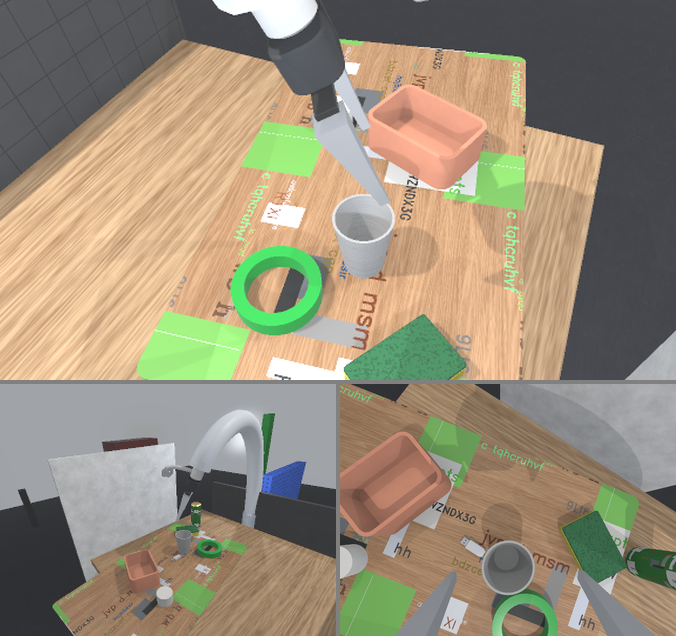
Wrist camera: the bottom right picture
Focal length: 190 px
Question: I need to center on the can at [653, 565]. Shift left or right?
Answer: right

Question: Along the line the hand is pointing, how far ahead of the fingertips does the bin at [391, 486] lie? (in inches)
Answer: 7.9 in

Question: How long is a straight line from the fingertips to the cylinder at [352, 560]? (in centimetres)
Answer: 28.4 cm

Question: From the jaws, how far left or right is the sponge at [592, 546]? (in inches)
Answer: 5.4 in to the right

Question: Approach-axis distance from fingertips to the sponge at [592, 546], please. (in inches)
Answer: 5.7 in

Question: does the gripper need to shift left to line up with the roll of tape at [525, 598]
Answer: no

